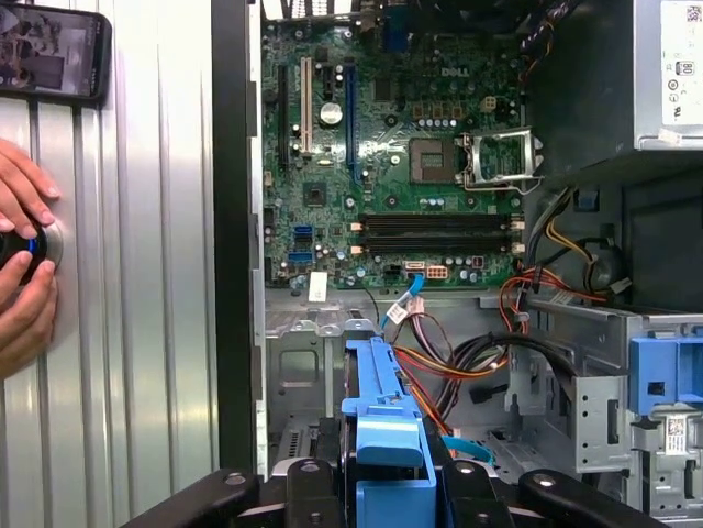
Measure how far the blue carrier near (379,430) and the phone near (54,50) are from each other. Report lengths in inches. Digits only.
18.2
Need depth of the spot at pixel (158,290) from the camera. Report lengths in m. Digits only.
0.415
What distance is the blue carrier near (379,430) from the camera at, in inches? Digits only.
4.5
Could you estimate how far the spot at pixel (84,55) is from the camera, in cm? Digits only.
39.4
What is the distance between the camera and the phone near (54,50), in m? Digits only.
0.393
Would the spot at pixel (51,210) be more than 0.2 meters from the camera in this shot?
Yes.
